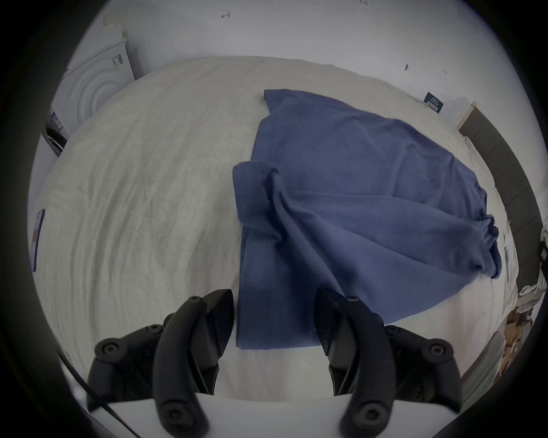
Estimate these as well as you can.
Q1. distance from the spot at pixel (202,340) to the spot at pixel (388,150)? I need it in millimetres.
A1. Roughly 302 millimetres

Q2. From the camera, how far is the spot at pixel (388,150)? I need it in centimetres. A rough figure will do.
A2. Roughly 19 centimetres

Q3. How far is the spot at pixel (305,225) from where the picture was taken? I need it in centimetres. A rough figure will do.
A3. Roughly 15 centimetres

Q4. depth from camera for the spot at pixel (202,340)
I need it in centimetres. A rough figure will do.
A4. Roughly 7 centimetres

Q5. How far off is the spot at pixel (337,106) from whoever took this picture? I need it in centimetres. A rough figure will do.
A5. Roughly 23 centimetres

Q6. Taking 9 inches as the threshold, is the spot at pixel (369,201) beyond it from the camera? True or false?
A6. False

